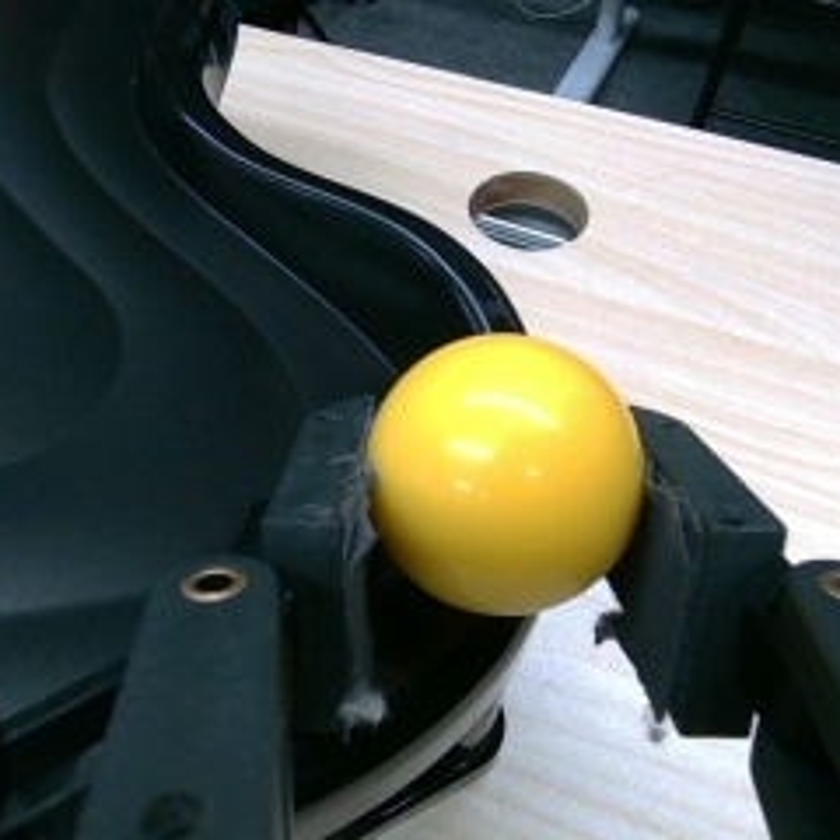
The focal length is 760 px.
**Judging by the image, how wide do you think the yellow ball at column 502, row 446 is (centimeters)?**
3.0 centimeters

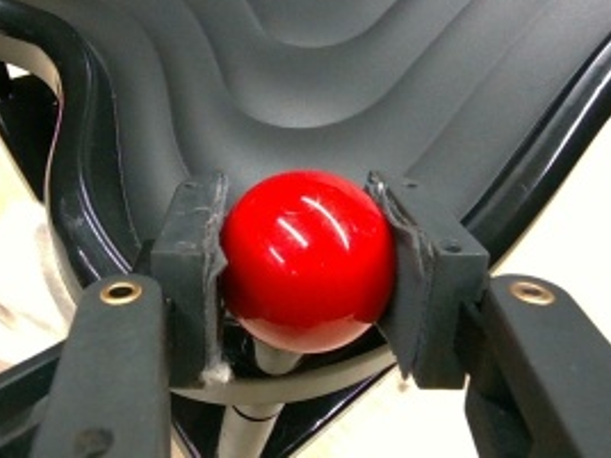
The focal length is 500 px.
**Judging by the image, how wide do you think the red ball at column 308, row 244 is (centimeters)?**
2.8 centimeters

